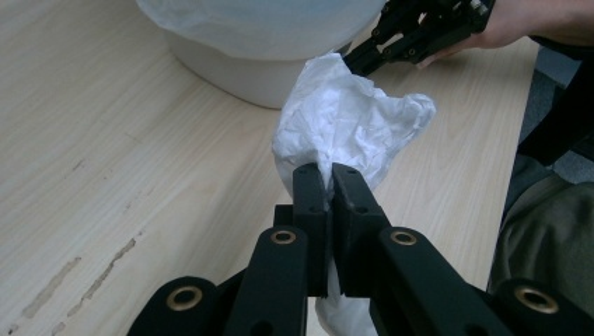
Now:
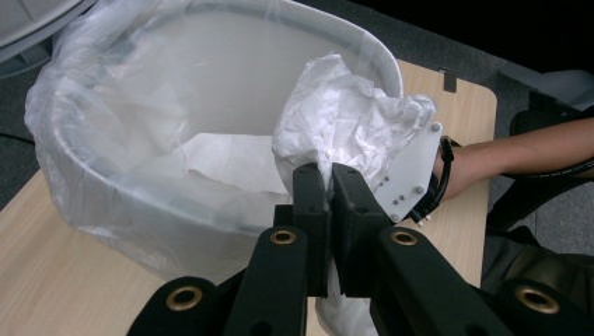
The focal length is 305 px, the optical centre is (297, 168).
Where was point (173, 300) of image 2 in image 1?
on the gripper
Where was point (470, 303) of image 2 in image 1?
on the gripper
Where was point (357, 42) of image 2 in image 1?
out of view
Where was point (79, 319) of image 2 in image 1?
[21, 102]
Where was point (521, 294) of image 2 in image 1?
on the gripper
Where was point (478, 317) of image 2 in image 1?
on the gripper
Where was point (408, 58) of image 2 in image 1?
hidden
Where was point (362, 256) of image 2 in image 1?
on the gripper
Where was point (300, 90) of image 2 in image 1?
moved
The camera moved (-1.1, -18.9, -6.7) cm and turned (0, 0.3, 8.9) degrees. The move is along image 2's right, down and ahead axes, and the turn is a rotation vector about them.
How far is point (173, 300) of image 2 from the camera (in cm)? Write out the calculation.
Same point in image 1: it moves with the camera, so can't triangulate
Estimated depth ≈ 5.5 cm
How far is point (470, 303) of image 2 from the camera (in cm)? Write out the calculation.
Same point in image 1: it moves with the camera, so can't triangulate
Estimated depth ≈ 5.1 cm
